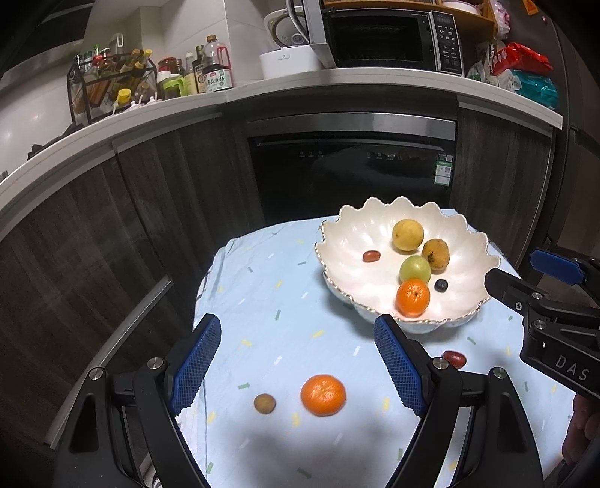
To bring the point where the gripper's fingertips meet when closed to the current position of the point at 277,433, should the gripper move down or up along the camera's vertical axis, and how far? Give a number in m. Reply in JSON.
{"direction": "down", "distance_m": 0.146}

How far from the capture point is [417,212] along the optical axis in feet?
1.272

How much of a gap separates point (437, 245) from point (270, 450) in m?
0.360

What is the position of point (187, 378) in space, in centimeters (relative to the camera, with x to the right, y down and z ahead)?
(-4.0, 4.4, 6.9)

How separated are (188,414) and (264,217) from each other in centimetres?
67.9

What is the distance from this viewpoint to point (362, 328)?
0.921ft

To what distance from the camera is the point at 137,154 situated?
14.04 inches

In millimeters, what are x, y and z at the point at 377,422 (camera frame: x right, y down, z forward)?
(82, 169, 181)

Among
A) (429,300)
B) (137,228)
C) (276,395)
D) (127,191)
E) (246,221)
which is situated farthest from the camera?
(246,221)

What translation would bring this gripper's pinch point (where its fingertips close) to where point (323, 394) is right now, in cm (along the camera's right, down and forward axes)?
(2.6, 9.6, 5.9)

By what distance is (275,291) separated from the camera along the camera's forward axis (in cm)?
34.8

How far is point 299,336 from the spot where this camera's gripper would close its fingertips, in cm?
16.6

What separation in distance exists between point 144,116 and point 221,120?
0.911 ft

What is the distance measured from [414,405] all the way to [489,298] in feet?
0.788

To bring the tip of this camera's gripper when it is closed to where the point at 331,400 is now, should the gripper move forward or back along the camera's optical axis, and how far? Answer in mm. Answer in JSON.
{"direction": "forward", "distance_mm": 56}

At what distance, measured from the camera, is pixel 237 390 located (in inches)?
8.89

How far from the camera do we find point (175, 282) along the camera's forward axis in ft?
1.722

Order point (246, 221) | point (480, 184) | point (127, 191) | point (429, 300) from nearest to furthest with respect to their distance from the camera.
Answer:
point (429, 300) < point (127, 191) < point (480, 184) < point (246, 221)

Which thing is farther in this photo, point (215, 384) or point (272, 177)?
point (272, 177)

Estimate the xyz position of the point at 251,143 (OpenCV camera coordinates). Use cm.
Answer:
(-13.9, -34.0, 63.2)

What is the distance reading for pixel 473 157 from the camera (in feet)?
1.346

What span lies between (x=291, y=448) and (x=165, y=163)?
56.3 cm

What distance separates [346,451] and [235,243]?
412mm

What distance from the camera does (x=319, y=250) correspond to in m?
0.316

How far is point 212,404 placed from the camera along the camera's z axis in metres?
0.212

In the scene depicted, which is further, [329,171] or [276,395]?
[329,171]

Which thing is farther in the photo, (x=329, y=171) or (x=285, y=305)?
(x=329, y=171)
